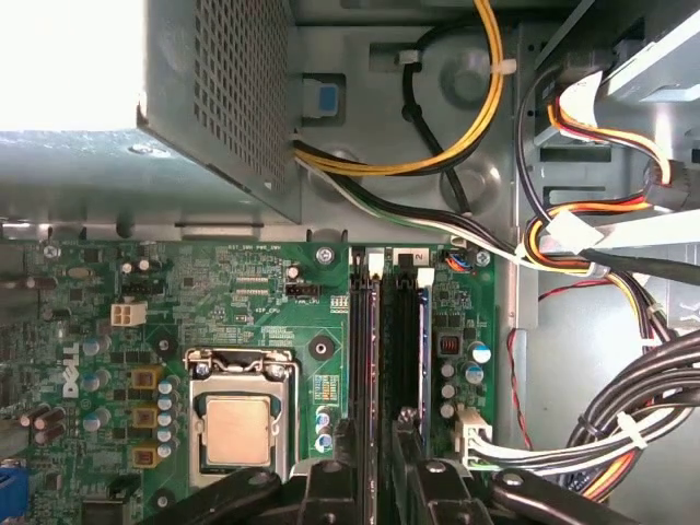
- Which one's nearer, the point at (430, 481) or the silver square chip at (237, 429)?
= point at (430, 481)
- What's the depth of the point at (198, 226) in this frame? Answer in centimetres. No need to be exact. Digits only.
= 21
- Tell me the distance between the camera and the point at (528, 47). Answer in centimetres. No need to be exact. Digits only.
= 20
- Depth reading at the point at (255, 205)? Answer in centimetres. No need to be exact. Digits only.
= 15
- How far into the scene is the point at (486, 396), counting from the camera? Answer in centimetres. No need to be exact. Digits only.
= 19
